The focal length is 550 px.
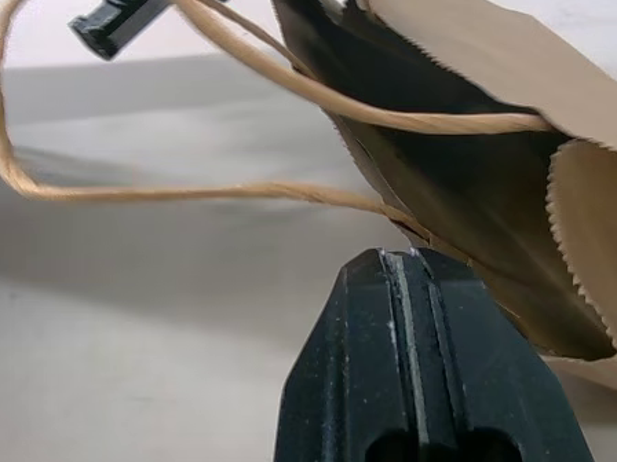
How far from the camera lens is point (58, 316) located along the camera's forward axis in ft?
0.661

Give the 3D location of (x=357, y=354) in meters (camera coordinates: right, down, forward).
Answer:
(0.006, 0.014, 0.064)

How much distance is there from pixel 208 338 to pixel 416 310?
131mm

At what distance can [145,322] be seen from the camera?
7.72 inches

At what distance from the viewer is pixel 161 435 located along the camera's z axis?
0.548ft

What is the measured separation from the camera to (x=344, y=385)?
0.061 m

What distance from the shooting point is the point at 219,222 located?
22.3cm

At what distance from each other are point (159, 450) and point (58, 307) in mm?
72

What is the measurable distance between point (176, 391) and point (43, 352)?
52mm

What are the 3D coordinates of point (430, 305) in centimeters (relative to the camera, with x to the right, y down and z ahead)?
(1.6, 1.0, 7.0)

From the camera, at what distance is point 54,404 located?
17.8 centimetres

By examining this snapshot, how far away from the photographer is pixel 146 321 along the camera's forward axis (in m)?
0.196

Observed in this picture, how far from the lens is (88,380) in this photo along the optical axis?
0.182m

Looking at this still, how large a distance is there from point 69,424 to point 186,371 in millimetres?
37

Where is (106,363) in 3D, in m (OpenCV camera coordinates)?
(-0.067, 0.044, 0.186)

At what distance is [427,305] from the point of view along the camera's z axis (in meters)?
0.070
